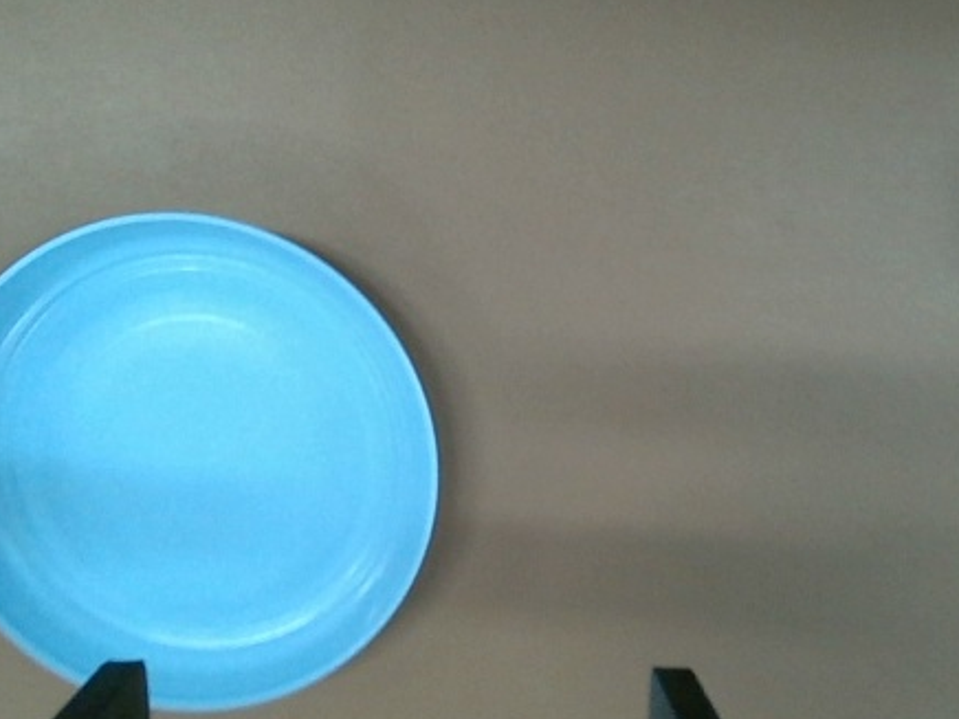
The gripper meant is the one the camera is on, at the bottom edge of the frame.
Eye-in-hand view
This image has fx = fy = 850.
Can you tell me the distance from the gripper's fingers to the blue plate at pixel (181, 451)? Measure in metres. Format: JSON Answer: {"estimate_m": 0.215}
